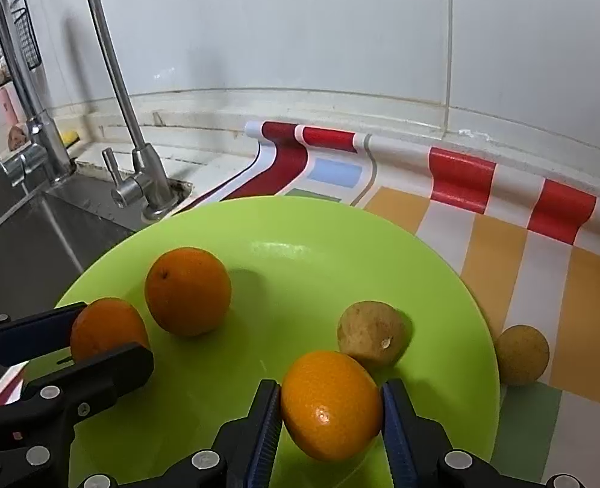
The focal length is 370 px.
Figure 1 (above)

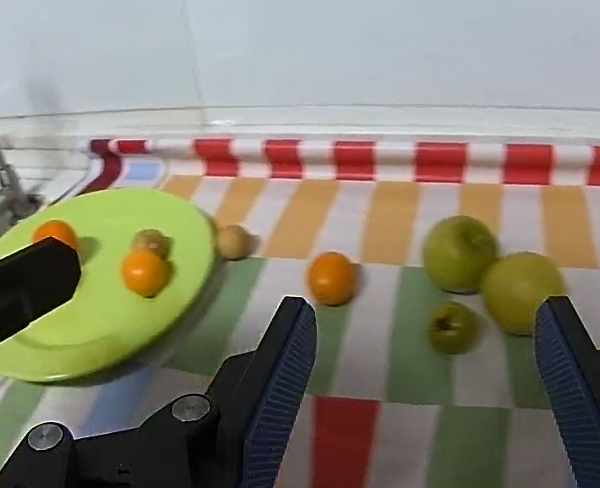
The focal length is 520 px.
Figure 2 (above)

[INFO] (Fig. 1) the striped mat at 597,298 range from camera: 6.3 inches.
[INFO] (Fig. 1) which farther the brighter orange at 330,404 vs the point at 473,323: The point at 473,323.
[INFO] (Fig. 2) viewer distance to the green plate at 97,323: 13.9 inches.
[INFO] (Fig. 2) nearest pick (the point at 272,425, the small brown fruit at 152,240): The point at 272,425.
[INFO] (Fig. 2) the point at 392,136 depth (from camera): 17.0 inches.
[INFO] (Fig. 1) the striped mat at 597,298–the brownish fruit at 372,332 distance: 5.6 inches.
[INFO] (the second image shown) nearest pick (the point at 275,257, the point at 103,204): The point at 275,257.
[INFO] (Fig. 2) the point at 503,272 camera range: 11.2 inches.
